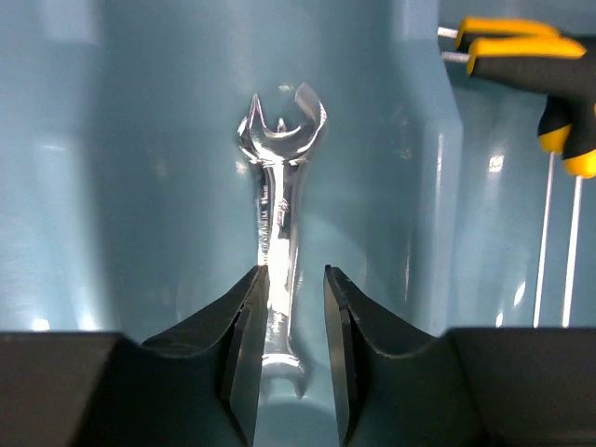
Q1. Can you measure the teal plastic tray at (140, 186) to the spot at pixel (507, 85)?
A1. ~17 cm

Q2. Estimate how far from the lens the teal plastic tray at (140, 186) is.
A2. ~17 cm

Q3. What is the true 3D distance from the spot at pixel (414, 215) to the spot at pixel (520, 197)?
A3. ~9 cm

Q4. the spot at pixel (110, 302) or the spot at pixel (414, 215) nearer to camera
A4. the spot at pixel (414, 215)

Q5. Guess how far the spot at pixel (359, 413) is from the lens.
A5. ~7 cm

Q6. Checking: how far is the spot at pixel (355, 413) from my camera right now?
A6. ~7 cm

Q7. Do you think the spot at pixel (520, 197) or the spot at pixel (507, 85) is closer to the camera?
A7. the spot at pixel (507, 85)

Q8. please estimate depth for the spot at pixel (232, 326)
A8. ~8 cm

